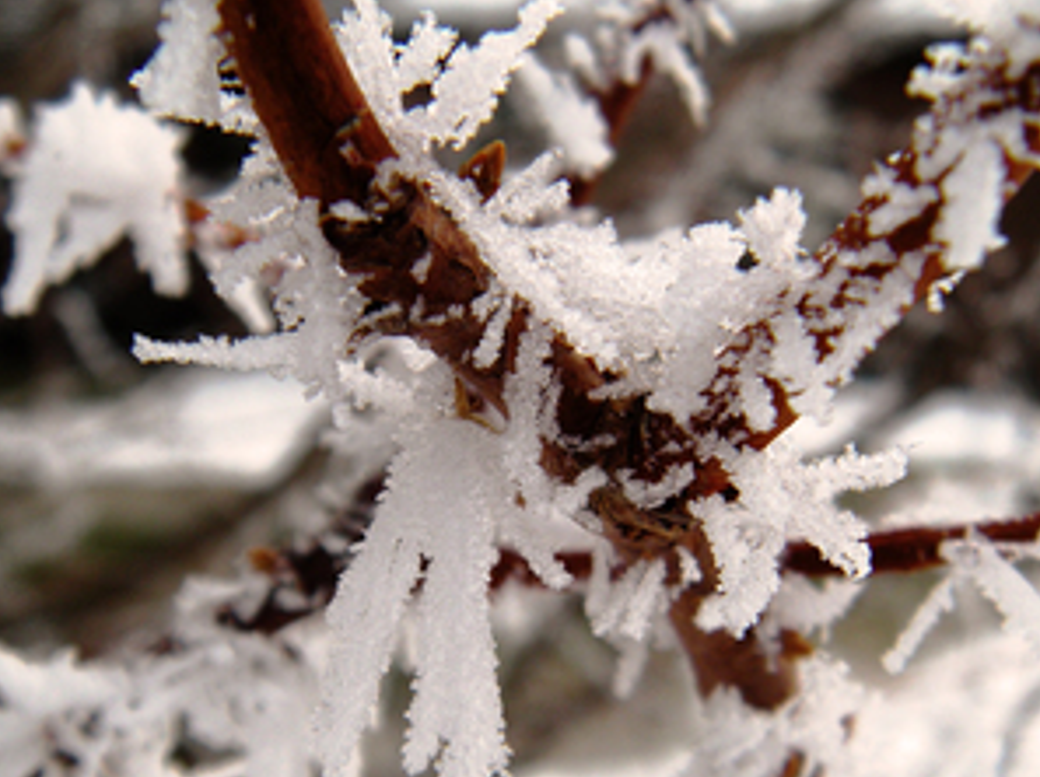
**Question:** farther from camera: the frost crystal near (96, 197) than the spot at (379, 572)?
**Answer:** yes

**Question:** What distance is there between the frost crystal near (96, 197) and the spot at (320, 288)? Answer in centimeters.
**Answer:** 5.5

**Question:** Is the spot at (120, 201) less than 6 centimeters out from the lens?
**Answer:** no

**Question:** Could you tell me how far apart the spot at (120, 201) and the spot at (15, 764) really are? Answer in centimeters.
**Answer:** 5.5

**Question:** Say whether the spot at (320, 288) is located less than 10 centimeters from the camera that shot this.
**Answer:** yes

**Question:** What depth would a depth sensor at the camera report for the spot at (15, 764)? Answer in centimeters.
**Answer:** 10.0

